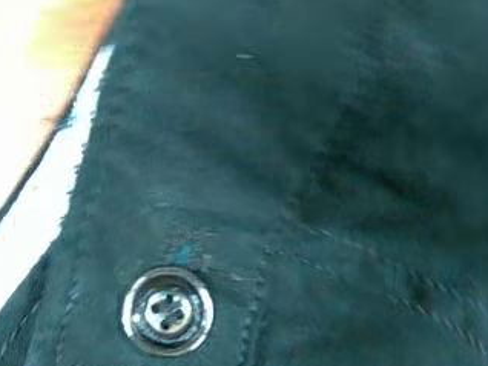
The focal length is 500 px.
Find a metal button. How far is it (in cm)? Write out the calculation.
Location: (168, 308)
Endpoints: (167, 266), (167, 356)
Span in the image = 356 - 266 = 90 px
Physical span: about 1.7 cm
Depth = focal length * physical span / span in the image = 500 * 1.7 / 90 = 9.4 cm
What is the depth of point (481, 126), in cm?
11.4
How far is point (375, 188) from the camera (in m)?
0.111
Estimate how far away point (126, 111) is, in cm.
9.5
